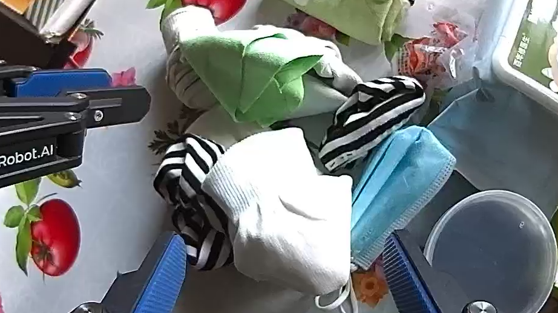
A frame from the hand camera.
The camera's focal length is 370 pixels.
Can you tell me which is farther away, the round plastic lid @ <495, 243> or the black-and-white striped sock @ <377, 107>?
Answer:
the black-and-white striped sock
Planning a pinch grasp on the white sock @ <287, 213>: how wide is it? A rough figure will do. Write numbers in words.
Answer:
six centimetres
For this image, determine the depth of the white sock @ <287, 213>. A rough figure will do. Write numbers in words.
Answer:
seventeen centimetres
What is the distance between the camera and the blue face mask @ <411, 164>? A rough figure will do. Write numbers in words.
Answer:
eighteen centimetres
